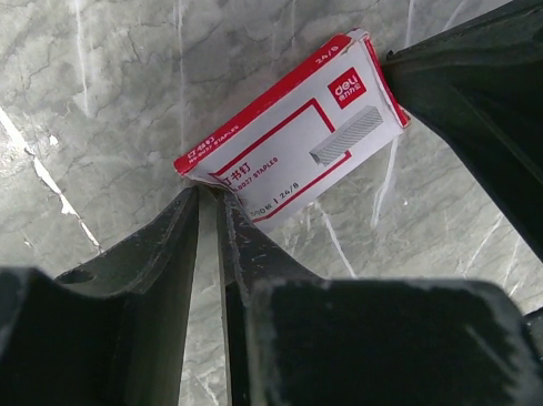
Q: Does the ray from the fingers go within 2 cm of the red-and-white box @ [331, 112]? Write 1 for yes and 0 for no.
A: 0
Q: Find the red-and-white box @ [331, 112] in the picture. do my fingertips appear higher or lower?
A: lower
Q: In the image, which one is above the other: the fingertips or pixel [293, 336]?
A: the fingertips
